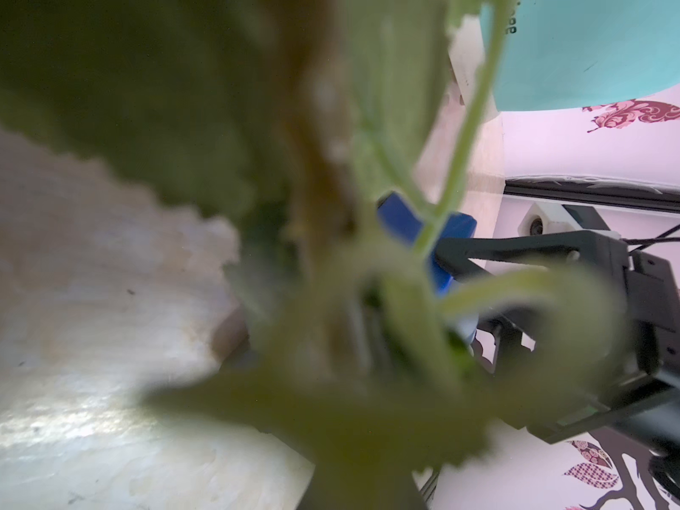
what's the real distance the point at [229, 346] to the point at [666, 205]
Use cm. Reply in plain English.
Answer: The actual distance between the point at [229, 346] and the point at [666, 205] is close to 95.4 centimeters.
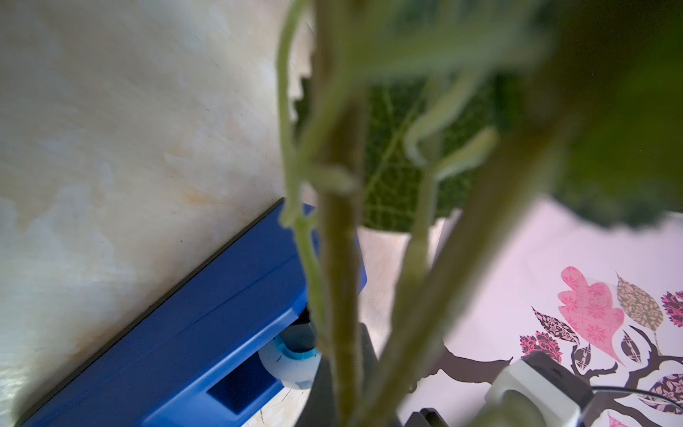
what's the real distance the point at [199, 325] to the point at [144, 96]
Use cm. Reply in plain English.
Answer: The actual distance between the point at [199, 325] and the point at [144, 96] is close to 9.9 centimeters.
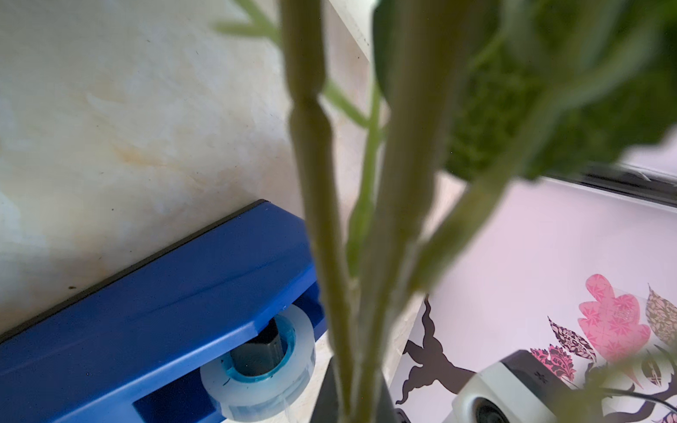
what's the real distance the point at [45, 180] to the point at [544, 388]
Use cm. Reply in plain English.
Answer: The actual distance between the point at [45, 180] and the point at [544, 388] is close to 22.3 centimeters.
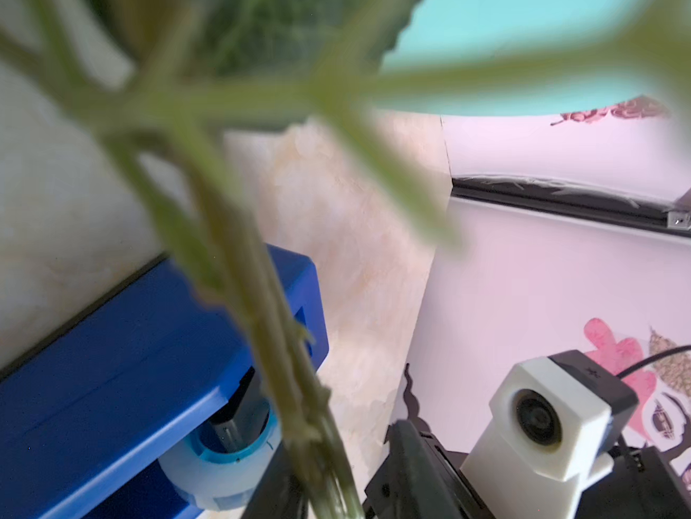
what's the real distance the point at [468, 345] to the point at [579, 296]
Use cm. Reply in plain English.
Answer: The actual distance between the point at [468, 345] and the point at [579, 296] is close to 22.2 centimeters.
